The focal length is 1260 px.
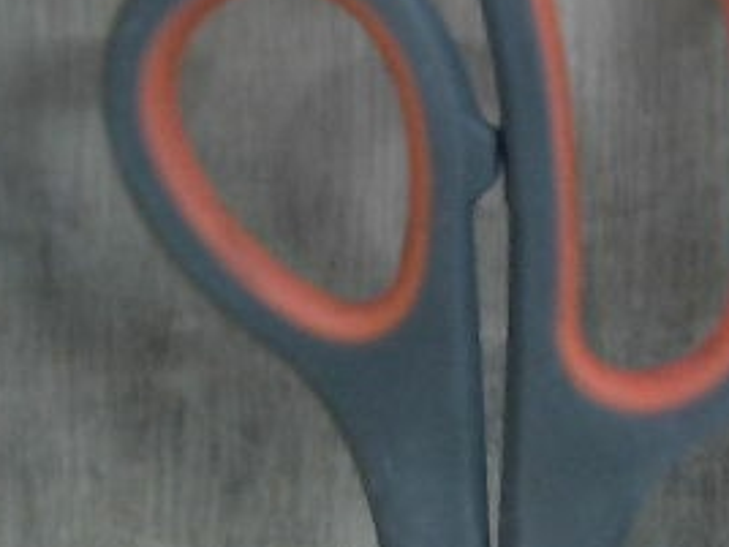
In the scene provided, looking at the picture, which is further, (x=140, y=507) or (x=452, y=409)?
(x=140, y=507)

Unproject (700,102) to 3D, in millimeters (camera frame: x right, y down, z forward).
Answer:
(47, -24, 174)

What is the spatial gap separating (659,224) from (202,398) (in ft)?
0.230

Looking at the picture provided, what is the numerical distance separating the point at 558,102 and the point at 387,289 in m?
0.034

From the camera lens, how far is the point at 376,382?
6.55 inches

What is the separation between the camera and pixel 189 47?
175mm

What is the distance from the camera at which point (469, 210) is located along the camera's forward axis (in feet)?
0.528

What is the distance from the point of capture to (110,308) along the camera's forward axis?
183 millimetres

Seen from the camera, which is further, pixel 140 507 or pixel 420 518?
pixel 140 507

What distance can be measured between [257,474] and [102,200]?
1.80 inches

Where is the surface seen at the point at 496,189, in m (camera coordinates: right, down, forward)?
(0.019, -0.012, 0.178)

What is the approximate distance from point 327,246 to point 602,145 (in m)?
0.041

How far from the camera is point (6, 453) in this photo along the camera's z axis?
0.187 meters

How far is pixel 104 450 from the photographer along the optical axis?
0.187m

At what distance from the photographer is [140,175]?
0.569ft

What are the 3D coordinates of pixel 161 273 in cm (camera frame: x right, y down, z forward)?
(-2.9, 0.0, 18.1)

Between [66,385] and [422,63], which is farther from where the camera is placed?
[66,385]

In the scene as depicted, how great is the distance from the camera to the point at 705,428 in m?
0.178

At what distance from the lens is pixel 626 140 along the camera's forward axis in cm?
17.5

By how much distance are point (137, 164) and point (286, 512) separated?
5.5 centimetres
